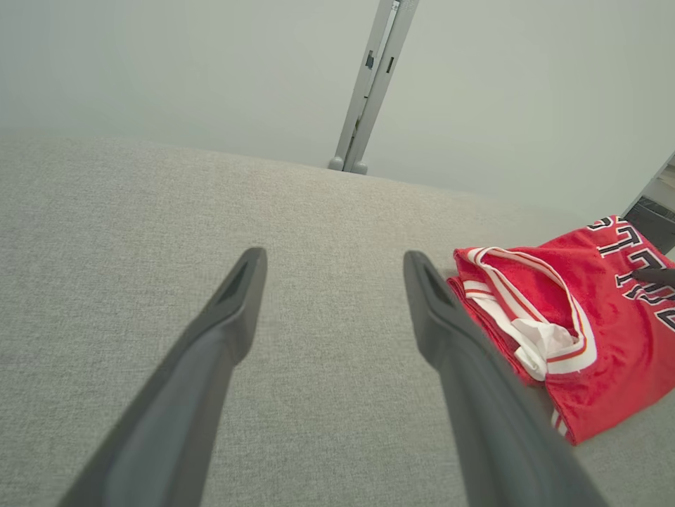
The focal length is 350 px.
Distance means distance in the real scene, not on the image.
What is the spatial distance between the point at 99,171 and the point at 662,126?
4.681 ft

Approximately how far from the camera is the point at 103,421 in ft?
0.605

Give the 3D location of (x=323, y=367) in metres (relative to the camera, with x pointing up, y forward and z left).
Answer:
(-0.082, 0.249, 0.010)

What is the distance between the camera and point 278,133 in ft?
2.689

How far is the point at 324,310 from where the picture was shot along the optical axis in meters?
0.286

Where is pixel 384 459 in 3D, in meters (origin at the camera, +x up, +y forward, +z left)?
(-0.131, 0.221, -0.030)

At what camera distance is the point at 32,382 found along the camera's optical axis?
18.6cm

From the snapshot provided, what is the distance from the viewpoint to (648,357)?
294 mm

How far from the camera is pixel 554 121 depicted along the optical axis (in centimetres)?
94.5

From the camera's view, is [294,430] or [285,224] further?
[285,224]

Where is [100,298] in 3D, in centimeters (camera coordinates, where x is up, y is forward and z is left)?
(-3.2, 23.5, 16.9)

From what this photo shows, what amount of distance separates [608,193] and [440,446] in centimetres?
127.8

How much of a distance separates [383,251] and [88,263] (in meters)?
0.268

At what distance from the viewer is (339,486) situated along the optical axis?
0.204 m

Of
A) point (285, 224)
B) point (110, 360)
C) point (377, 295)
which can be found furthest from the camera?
point (285, 224)

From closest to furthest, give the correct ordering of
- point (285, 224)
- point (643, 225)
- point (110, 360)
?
point (110, 360) → point (285, 224) → point (643, 225)

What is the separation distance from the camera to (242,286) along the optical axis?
8.6cm

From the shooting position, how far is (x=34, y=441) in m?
0.168

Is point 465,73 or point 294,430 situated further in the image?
point 465,73

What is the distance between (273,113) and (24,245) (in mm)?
635

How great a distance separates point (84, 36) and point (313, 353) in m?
0.770

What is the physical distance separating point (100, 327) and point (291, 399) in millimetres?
136

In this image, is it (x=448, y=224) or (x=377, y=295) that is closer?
(x=377, y=295)
